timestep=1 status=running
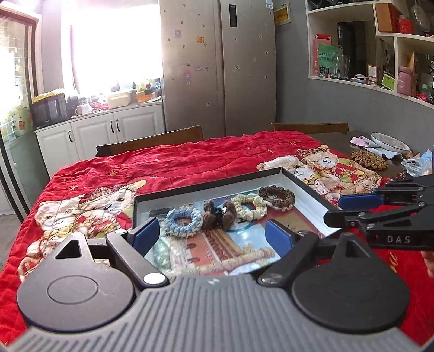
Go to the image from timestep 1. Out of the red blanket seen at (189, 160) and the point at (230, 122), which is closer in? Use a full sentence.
The red blanket seen at (189, 160) is closer to the camera.

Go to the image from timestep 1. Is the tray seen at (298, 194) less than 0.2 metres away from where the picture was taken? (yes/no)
no

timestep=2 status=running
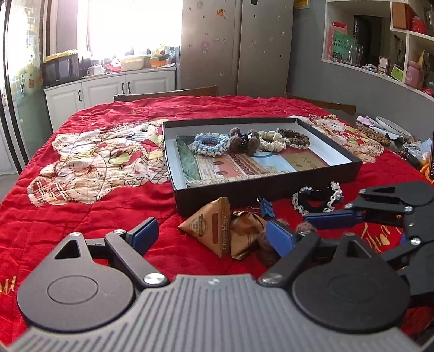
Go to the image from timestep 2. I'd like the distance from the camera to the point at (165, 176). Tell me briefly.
That's 0.30 metres.

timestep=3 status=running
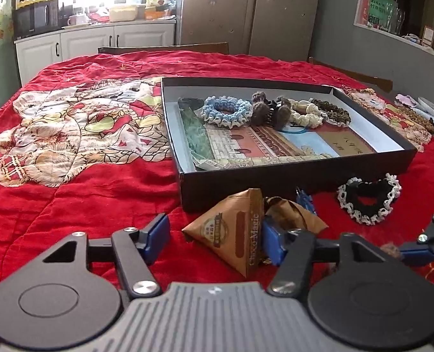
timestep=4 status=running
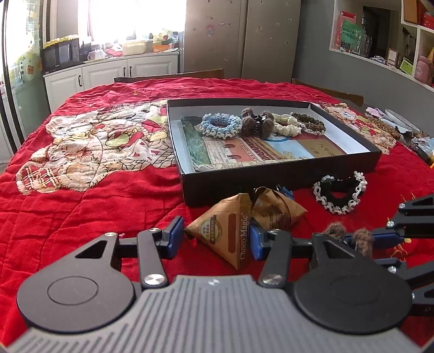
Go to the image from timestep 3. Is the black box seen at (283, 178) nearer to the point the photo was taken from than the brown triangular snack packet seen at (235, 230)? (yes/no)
no

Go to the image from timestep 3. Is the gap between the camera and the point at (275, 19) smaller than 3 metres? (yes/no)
yes

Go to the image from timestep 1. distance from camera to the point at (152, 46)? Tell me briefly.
About 1.78 metres.

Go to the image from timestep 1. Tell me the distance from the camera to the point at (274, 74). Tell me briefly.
About 1.49 metres from the camera.

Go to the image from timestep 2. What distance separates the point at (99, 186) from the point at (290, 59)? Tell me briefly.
Close to 1.83 metres.

